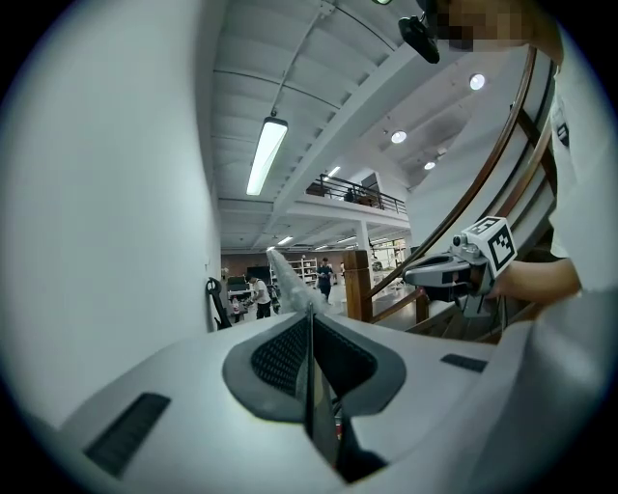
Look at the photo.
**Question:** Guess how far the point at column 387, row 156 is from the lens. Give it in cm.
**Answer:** 489 centimetres

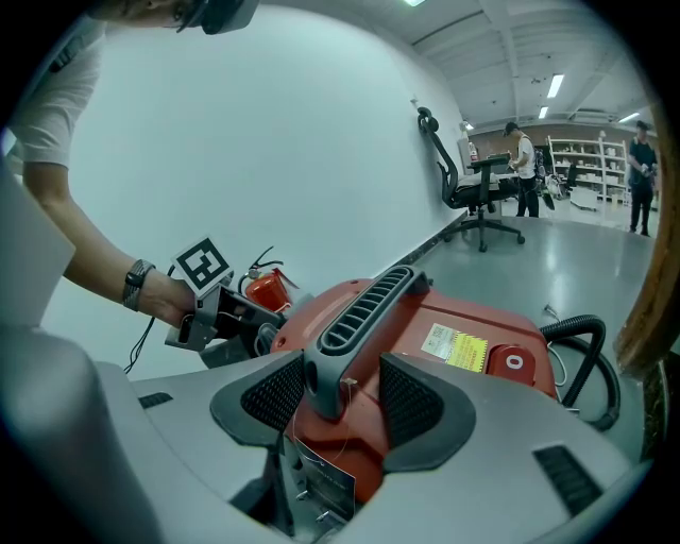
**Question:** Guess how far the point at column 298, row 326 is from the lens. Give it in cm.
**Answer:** 15 centimetres

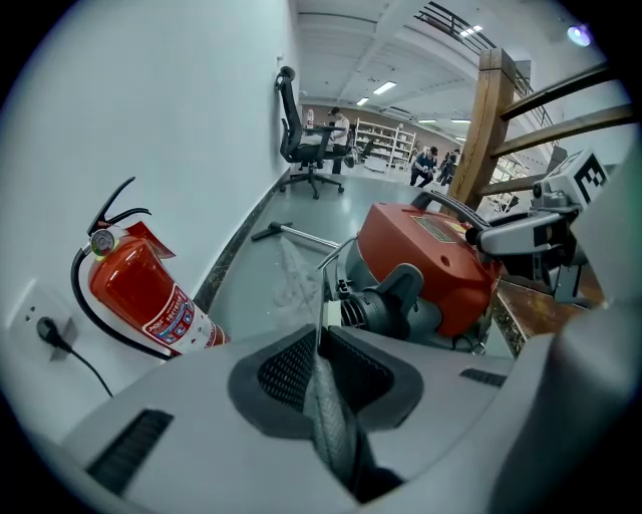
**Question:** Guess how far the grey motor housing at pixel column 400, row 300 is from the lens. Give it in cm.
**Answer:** 12 centimetres

